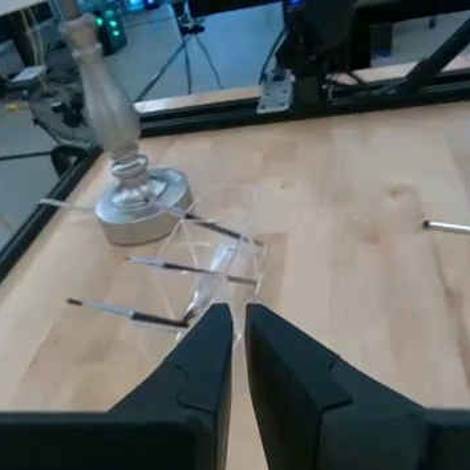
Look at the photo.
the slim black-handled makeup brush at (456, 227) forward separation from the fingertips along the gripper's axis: 12.2 inches
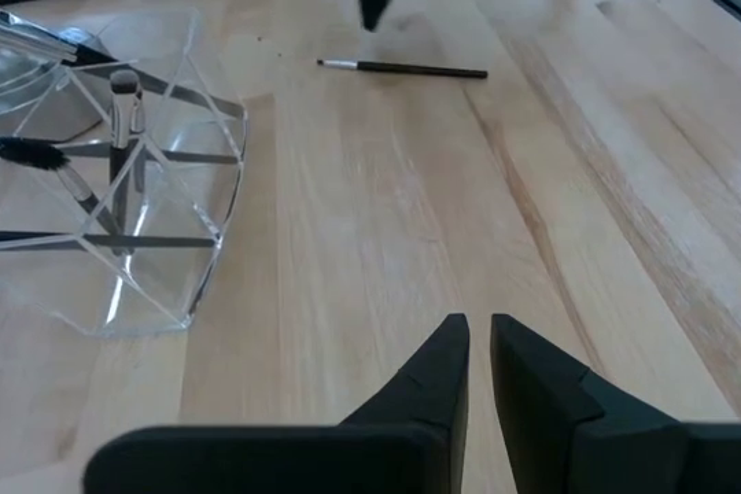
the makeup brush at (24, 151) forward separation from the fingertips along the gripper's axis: 1.3 inches
